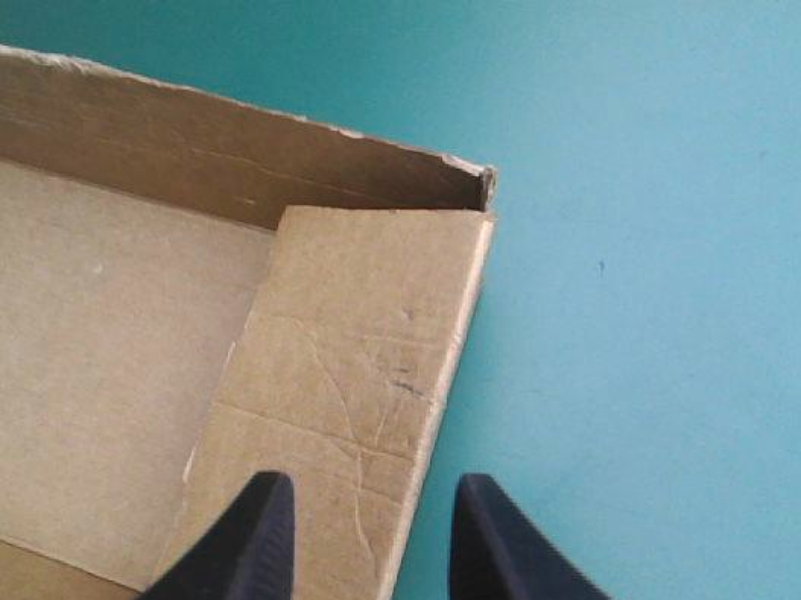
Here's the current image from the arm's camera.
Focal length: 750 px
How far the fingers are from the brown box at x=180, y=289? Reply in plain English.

Estimated at 10.2 inches.

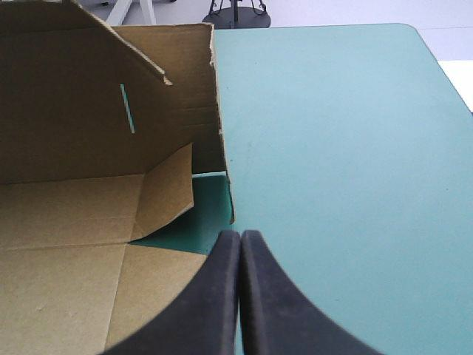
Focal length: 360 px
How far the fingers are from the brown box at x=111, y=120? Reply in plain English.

Estimated at 12.0 inches.

